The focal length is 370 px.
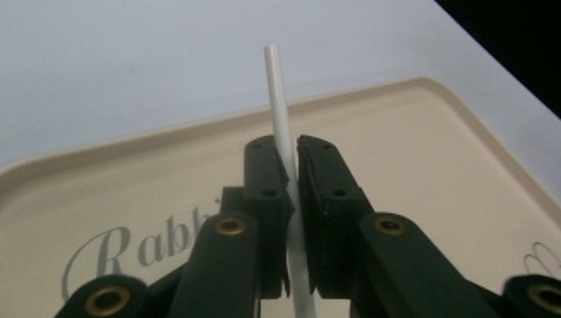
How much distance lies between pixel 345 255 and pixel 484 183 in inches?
11.12

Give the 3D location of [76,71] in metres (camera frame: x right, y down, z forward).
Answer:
(-0.111, -0.048, 0.192)

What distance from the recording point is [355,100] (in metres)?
0.294

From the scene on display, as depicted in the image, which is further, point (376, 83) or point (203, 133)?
point (376, 83)

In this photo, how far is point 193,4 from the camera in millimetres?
275

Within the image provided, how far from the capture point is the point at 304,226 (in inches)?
3.53

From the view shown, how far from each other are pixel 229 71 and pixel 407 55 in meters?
0.228

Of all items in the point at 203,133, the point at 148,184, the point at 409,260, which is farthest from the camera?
the point at 203,133

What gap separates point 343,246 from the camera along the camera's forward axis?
0.077 m

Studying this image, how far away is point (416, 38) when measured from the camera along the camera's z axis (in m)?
0.433

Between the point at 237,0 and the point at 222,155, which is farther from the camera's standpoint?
the point at 237,0

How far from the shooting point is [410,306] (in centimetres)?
5.3

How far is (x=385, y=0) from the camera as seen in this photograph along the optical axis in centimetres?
46.0

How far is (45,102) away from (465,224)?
10.81 inches

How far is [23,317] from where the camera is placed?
0.123m

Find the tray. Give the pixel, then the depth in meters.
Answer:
[402,136], 0.298 meters

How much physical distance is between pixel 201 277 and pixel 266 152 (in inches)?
1.96

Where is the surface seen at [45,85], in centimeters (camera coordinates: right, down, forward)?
(-12.0, -3.8, 17.9)

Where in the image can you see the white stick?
(280, 110)
